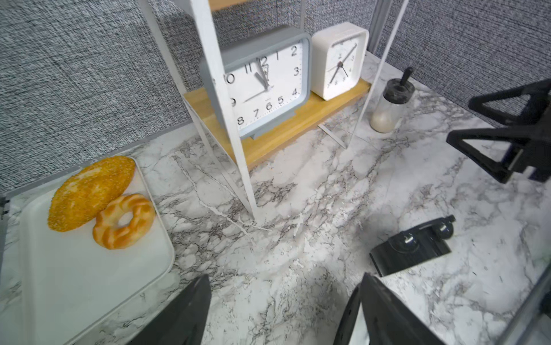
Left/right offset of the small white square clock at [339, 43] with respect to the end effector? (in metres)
My estimate is 0.08 metres to the right.
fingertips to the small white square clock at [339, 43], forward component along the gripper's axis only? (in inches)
I'd say 10 inches.
